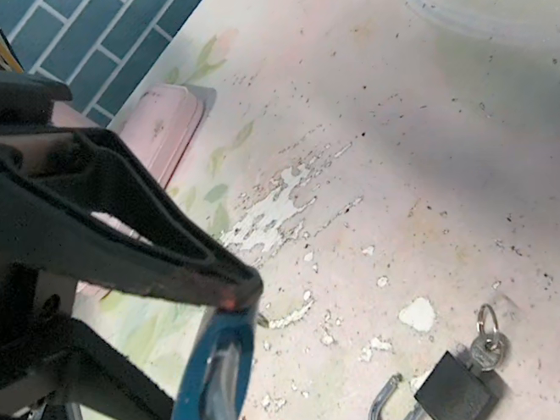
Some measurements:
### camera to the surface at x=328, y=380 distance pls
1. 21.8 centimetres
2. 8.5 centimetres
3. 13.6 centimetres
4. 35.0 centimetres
4

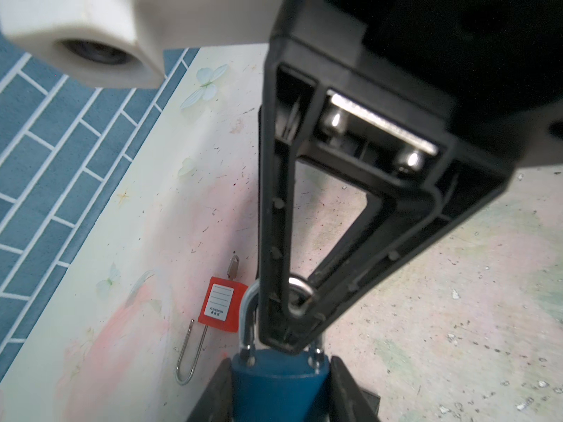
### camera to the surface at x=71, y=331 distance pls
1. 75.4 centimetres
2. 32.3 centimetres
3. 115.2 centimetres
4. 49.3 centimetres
2

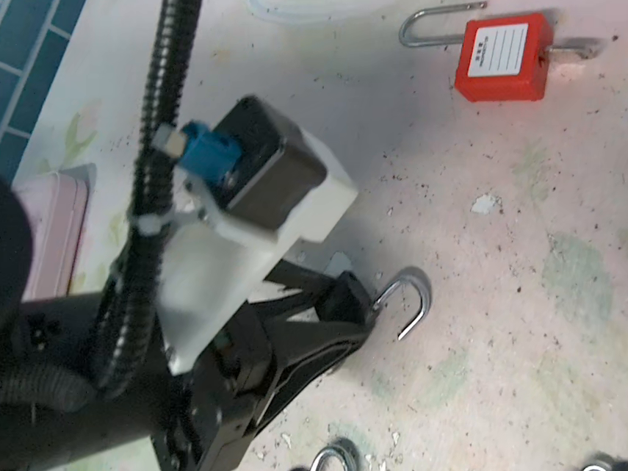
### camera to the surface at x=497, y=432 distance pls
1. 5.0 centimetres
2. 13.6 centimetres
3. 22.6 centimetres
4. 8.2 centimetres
3

